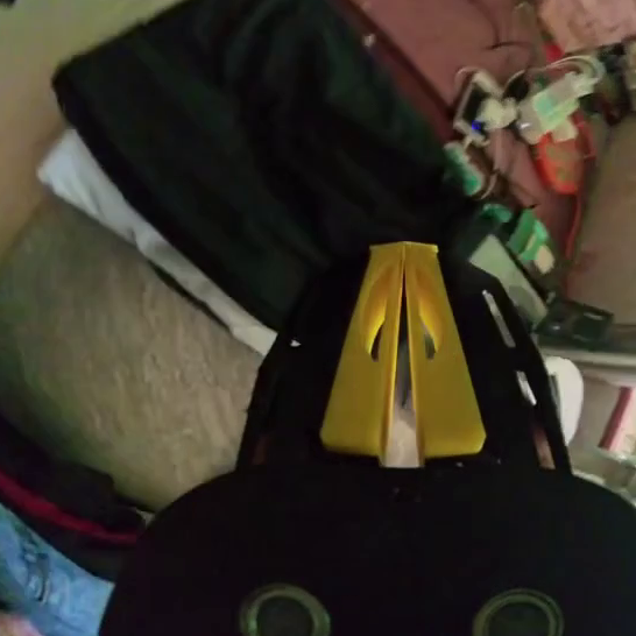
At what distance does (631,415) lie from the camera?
1.553 feet

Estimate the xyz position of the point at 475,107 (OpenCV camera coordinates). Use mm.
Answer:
(337, -466, 564)

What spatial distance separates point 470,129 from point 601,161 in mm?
695

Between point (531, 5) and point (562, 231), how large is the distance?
901mm

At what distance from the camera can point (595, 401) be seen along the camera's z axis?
0.526 metres

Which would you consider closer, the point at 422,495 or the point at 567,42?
the point at 422,495

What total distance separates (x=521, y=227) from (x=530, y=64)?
0.594 meters

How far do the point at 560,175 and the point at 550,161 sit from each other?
6.0cm

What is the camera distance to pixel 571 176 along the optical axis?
0.680 meters

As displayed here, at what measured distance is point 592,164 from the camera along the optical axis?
740mm

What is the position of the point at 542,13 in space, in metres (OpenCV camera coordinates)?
(0.755, -1.086, 0.628)

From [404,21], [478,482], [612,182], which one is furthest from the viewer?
[612,182]

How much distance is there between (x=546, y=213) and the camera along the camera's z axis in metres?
0.670

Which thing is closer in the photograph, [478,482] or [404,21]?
[478,482]

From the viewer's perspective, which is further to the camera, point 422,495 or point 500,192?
point 500,192

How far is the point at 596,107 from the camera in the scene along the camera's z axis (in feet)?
2.466

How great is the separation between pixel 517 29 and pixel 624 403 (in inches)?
44.10

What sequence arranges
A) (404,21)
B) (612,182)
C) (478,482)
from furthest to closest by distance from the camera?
(612,182)
(404,21)
(478,482)

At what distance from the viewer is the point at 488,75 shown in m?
0.589

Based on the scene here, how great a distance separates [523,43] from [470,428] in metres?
1.172

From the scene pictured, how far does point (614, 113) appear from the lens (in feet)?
2.469

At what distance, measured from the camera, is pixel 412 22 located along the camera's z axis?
20.98 inches

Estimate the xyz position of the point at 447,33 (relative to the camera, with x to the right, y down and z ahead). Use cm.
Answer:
(28.7, -70.0, 55.6)
